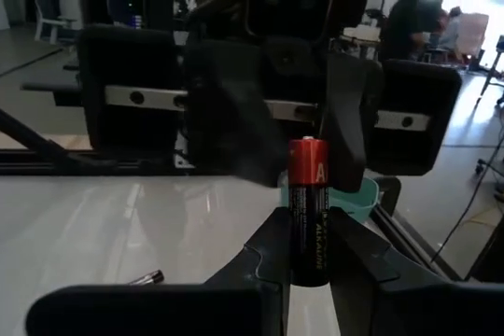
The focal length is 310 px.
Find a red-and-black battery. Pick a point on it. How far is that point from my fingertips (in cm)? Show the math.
Where the fingertips would meet: pixel (305, 221), depth ~ 10.9 cm
Red-and-black battery: pixel (308, 210), depth ~ 9.1 cm
Forward = object depth - fingertip depth = 9.1 - 10.9 = -1.8 cm
Right of the fingertips ~ -0.1 cm
Down from the fingertips ~ -0.6 cm
Distance = sqrt(forward**2 + right**2 + down**2) = sqrt((-1.8)**2 + (-0.1)**2 + (-0.6)**2) = 1.9 cm
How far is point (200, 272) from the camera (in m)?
0.375
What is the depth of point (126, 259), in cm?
37.6
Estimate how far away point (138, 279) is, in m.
0.335
